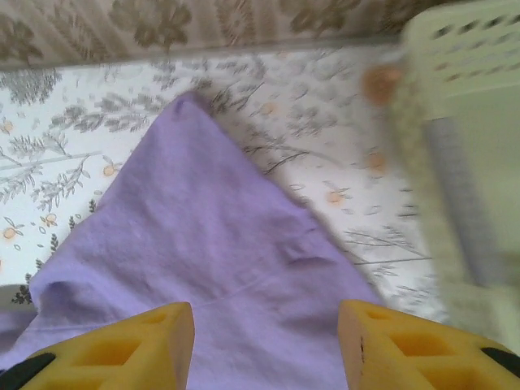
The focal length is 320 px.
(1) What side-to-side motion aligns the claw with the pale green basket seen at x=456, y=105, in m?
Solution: right: 0.147
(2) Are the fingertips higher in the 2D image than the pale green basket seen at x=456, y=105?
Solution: no
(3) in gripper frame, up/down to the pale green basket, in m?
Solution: up: 0.033
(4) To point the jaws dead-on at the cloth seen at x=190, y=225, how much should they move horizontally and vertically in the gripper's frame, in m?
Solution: left: 0.053, down: 0.048
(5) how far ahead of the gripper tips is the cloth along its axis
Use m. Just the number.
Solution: 0.134
